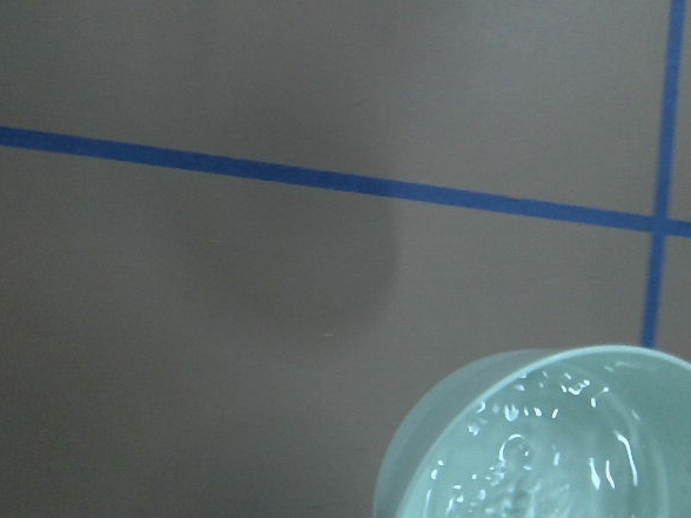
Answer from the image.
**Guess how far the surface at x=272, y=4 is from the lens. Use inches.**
11.8 inches

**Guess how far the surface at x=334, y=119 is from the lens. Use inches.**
12.1 inches

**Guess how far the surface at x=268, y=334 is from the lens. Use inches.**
12.3 inches

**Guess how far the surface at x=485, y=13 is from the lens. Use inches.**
12.3 inches

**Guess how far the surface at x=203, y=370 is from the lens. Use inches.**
12.2 inches

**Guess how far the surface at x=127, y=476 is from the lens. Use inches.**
12.1 inches

